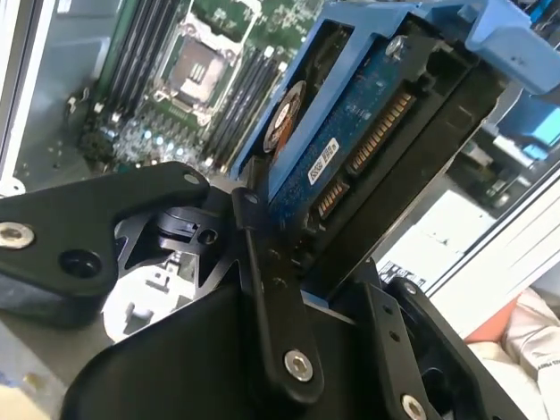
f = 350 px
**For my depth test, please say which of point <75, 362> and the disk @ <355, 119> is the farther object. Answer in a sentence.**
Checking point <75, 362> against the disk @ <355, 119>, the farther from the camera turns out to be the disk @ <355, 119>.

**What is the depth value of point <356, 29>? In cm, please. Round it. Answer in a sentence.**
Point <356, 29> appears at a camera distance of 12 centimeters.

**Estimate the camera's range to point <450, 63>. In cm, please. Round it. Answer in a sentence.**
Point <450, 63> appears at a camera distance of 8 centimeters.

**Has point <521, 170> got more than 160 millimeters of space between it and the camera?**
yes

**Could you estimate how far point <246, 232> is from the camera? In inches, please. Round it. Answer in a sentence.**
In this image, the depth of point <246, 232> is roughly 4 inches.

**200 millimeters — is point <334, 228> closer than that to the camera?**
yes

